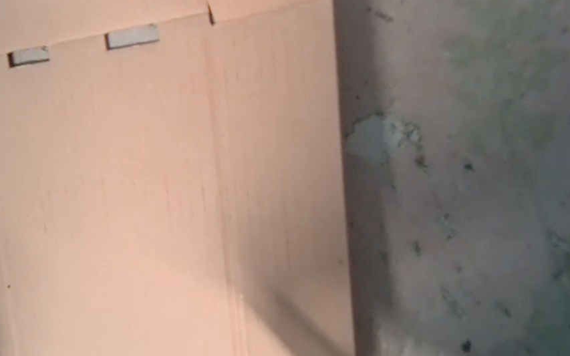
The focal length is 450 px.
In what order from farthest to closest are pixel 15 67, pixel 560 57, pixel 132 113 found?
1. pixel 15 67
2. pixel 132 113
3. pixel 560 57

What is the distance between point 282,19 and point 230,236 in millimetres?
54

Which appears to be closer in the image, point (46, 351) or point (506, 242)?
point (506, 242)

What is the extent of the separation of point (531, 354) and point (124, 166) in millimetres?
114

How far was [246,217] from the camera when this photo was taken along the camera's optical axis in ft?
0.391

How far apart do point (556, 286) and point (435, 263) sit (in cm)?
2.4

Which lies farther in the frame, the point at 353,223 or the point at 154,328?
the point at 154,328

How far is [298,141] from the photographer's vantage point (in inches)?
4.30

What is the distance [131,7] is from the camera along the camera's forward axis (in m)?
0.125

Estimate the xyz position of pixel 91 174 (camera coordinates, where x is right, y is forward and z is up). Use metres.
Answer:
(-0.061, 0.143, 0.001)

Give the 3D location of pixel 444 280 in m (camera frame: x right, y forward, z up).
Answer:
(0.036, 0.103, -0.021)

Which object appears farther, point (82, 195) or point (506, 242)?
point (82, 195)

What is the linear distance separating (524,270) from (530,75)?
0.038 meters

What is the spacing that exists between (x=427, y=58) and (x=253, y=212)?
0.055 meters

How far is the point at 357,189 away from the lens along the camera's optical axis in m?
0.108

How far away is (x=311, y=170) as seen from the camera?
0.109 m

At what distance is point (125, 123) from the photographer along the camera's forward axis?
0.437ft

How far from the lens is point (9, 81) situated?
15.4 cm

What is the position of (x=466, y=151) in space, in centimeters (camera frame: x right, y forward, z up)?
(3.9, 9.6, 0.5)

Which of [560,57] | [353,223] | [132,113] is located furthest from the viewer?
[132,113]

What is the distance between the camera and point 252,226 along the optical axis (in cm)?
11.9

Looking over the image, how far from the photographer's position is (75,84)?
14.0cm
